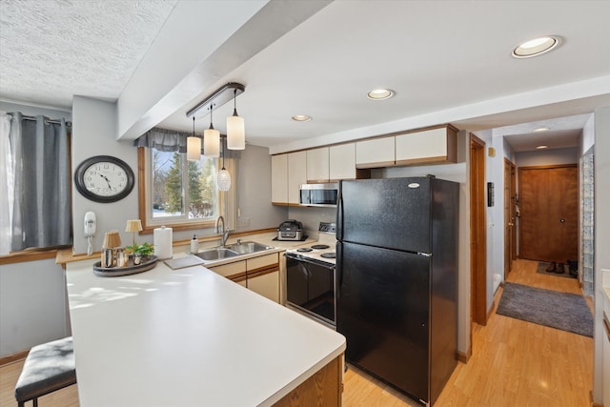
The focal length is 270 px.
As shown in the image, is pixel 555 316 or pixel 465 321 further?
pixel 555 316

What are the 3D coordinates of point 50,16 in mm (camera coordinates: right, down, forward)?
(-1136, -836, 1187)

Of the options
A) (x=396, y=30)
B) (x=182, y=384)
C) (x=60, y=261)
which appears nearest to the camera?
(x=182, y=384)

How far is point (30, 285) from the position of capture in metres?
2.31

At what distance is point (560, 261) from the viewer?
202 inches

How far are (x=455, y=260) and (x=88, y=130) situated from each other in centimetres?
334

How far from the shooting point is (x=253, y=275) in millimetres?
2756

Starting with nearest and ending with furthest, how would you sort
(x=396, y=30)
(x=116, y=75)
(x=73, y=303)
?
(x=396, y=30) < (x=73, y=303) < (x=116, y=75)

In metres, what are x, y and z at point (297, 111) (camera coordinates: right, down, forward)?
(-0.06, -0.77, 2.20)

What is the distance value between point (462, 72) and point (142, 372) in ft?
6.70

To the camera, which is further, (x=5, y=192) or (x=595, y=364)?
(x=5, y=192)

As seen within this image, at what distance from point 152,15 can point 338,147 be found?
2055 mm

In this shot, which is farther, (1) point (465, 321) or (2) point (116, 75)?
(1) point (465, 321)

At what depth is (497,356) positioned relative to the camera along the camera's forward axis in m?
2.45

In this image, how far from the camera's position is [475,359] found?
2.41m

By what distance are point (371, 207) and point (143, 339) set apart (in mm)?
1663

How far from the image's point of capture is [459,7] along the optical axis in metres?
0.96

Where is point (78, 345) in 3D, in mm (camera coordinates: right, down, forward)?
(-948, 595, 1111)

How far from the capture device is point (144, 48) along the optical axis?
1.45 m

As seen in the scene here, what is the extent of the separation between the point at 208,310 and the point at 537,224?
6.55 metres

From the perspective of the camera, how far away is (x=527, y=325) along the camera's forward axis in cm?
298

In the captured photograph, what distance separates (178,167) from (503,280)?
5.08 meters

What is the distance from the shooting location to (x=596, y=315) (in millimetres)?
1857
